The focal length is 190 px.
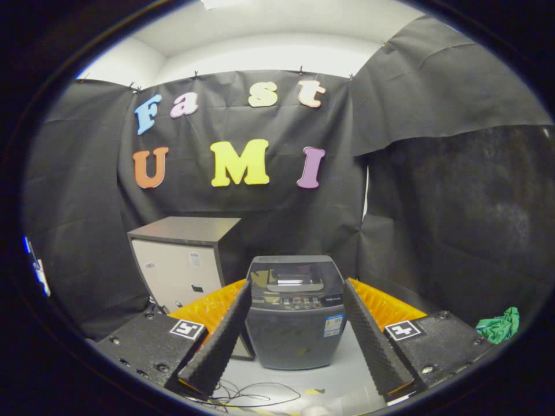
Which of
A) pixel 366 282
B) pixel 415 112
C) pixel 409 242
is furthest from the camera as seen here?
pixel 366 282

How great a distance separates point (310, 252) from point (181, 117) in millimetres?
1404

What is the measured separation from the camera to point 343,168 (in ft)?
3.53

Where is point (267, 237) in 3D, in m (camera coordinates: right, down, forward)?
(-0.064, 0.221, 1.198)

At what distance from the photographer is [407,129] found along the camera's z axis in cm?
53.5

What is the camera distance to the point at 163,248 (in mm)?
516

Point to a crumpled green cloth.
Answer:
[500,326]

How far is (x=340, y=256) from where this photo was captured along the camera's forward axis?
113.7 centimetres

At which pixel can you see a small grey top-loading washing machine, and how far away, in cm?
(296, 314), 50.1 cm

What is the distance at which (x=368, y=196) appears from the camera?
1027mm

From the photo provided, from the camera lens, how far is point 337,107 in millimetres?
1018

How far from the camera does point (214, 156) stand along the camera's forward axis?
1.07 meters

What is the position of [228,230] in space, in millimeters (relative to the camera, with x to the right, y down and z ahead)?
(-172, 88, 634)

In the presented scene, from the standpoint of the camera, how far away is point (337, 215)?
1.12m

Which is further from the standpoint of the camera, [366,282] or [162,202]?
[162,202]

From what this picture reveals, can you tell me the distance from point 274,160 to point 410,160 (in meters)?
0.75

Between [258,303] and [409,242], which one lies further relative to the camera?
[409,242]

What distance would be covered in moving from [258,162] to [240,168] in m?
0.11

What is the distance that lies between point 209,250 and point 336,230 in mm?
849
